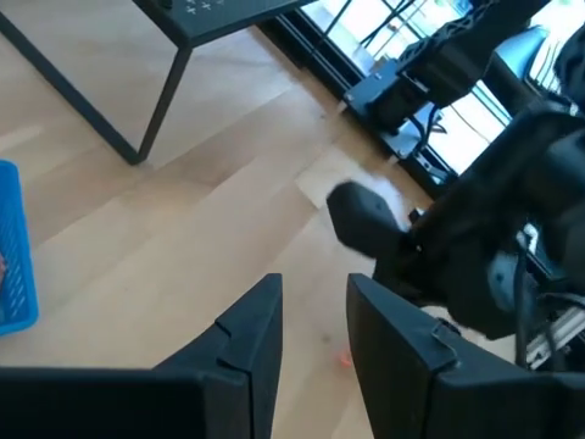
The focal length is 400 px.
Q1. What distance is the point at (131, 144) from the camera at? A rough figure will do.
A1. 37 cm or so.

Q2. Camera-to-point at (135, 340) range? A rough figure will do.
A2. Roughly 29 cm from the viewpoint.

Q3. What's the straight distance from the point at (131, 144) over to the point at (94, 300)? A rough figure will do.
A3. The distance is about 15 cm.

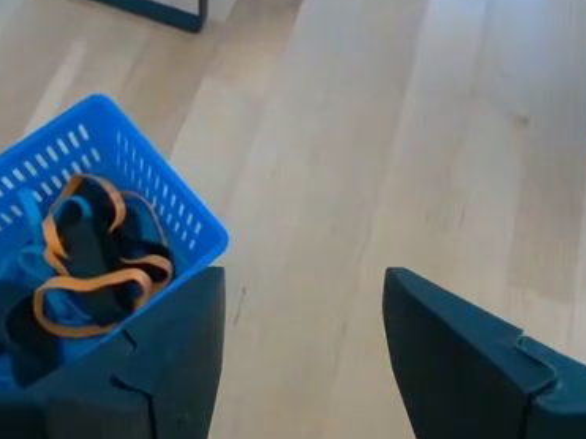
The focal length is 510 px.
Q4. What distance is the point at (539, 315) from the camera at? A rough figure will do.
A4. 34 cm or so.

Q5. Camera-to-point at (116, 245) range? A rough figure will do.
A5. Roughly 28 cm from the viewpoint.

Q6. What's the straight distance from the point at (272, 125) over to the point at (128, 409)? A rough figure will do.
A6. The distance is about 31 cm.

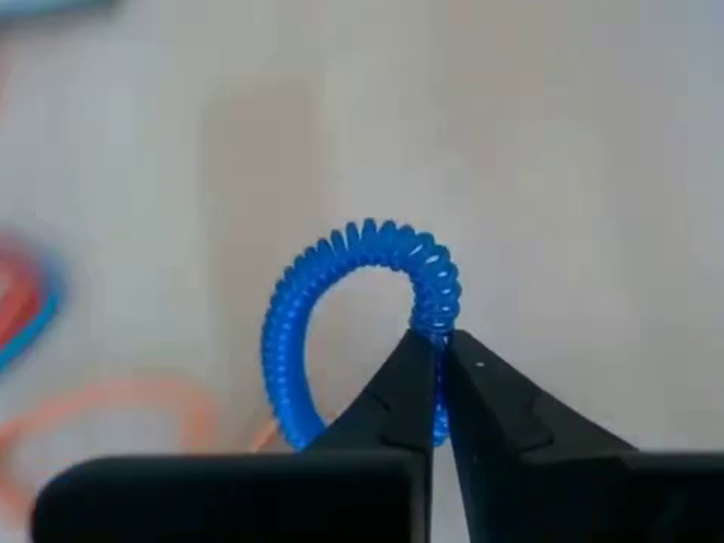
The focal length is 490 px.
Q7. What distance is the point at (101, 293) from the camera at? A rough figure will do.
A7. 18 cm or so.

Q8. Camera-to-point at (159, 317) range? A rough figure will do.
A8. Roughly 17 cm from the viewpoint.

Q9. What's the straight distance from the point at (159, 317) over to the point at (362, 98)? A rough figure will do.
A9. The distance is about 11 cm.

